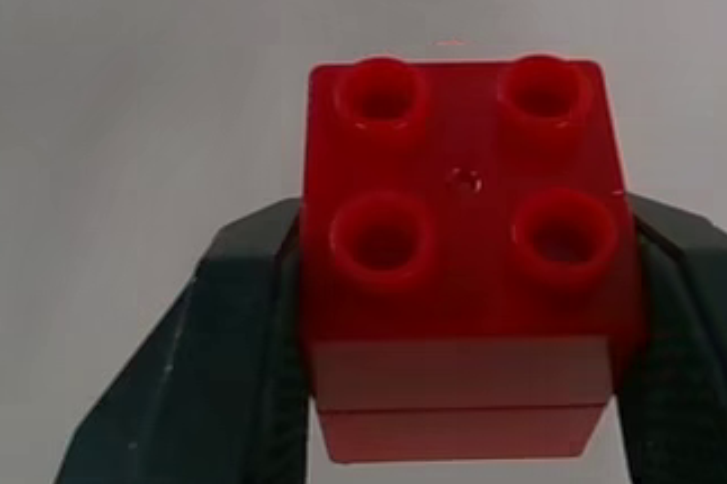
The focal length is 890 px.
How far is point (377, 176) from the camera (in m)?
0.085
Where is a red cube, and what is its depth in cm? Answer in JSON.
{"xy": [473, 311], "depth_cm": 7.8}
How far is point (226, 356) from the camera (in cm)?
6.6
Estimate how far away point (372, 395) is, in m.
0.086
